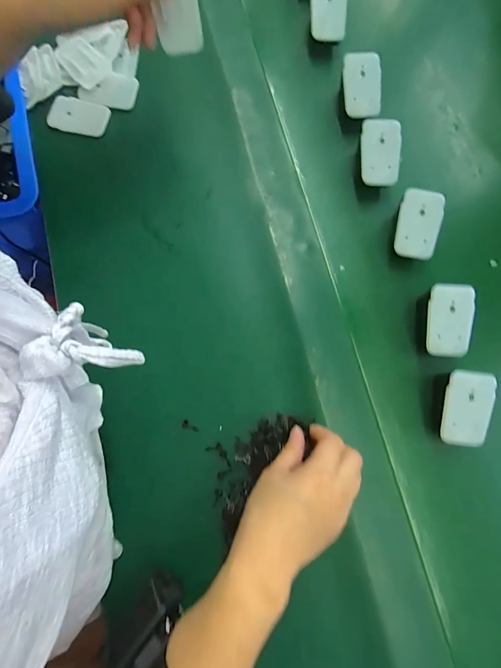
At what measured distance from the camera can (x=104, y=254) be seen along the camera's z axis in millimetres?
544

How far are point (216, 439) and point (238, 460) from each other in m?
0.03

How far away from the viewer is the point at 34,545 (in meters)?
0.16

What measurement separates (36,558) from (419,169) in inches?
19.86

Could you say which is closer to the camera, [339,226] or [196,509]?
[196,509]

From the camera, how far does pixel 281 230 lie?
0.36 metres

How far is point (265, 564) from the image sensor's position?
22.6 centimetres

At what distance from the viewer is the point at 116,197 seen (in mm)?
459

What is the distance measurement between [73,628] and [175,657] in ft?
0.40

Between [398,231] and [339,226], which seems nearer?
[398,231]

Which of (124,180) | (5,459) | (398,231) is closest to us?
(5,459)

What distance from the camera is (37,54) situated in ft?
1.24

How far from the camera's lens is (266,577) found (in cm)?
22.3

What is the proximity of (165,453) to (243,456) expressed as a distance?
84 mm

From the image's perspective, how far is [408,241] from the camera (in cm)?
34.2

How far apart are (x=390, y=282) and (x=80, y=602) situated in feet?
1.39

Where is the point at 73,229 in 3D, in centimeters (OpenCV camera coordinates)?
(-27.8, -16.5, 51.0)

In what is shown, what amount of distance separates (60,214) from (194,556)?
1.618 ft

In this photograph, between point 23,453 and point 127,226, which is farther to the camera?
point 127,226

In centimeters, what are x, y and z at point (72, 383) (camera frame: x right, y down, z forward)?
(-11.6, 3.2, 21.1)

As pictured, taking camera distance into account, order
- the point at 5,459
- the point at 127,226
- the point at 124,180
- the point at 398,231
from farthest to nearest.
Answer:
1. the point at 127,226
2. the point at 124,180
3. the point at 398,231
4. the point at 5,459

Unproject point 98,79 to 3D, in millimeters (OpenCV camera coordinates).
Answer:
(-182, -306, 388)

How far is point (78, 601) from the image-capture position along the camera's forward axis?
0.27 metres
